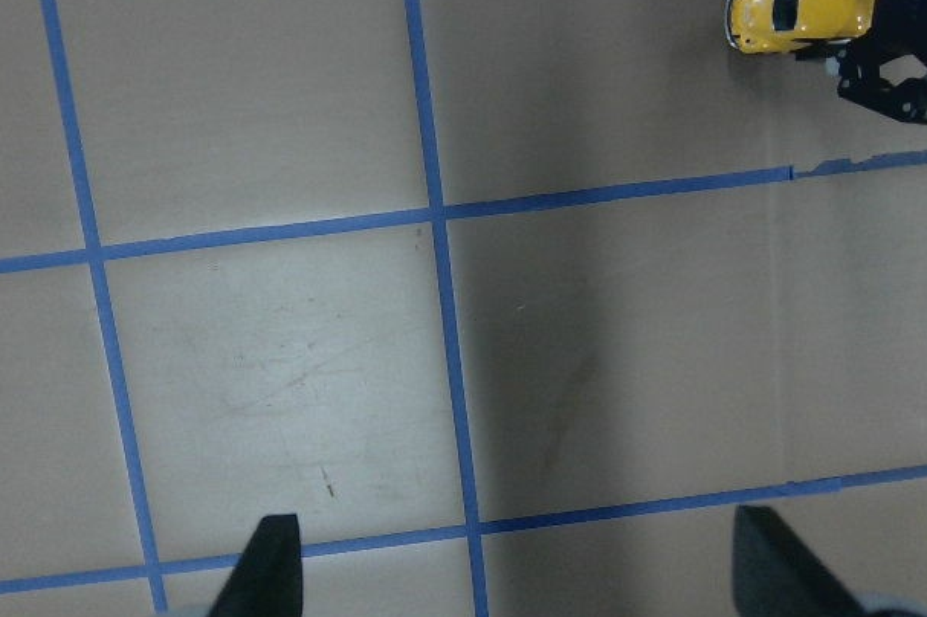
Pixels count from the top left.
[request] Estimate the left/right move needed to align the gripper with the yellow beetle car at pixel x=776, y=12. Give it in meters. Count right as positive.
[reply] 0.181
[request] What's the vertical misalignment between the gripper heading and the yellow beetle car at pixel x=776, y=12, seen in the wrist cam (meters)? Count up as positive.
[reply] 0.186
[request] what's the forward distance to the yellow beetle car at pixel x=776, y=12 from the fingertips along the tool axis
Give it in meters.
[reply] 0.297
